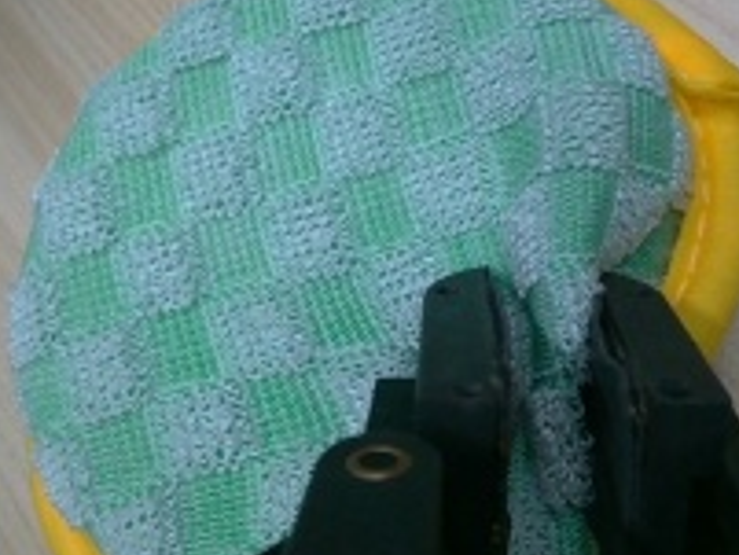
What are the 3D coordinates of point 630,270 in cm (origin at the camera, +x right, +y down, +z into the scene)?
(3.3, -0.1, 9.9)

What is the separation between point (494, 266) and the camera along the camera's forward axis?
3.71 inches

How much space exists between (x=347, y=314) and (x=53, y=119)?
110mm

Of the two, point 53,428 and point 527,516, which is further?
point 53,428

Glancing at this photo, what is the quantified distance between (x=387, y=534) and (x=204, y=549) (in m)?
0.04

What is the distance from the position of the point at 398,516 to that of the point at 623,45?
66 millimetres

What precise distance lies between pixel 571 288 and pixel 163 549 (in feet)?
0.19

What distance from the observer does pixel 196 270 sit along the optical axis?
0.11 m

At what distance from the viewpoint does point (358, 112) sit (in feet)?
0.35

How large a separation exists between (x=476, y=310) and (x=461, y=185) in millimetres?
19

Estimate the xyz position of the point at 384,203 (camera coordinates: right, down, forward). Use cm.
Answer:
(0.2, -0.9, 10.0)

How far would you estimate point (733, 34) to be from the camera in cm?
13.2

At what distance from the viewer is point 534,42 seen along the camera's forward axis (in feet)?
0.33

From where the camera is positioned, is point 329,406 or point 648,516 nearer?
point 648,516

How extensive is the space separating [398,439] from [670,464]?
2.5 centimetres

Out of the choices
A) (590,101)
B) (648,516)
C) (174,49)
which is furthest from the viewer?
(174,49)

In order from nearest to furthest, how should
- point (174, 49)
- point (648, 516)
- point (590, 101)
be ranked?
1. point (648, 516)
2. point (590, 101)
3. point (174, 49)

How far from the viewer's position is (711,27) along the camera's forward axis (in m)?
0.13

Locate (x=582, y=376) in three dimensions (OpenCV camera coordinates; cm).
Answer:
(2.4, 1.1, 8.6)

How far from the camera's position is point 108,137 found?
12.1cm

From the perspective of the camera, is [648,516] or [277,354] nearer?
[648,516]

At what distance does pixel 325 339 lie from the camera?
9.8cm

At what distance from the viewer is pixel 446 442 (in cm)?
7.2
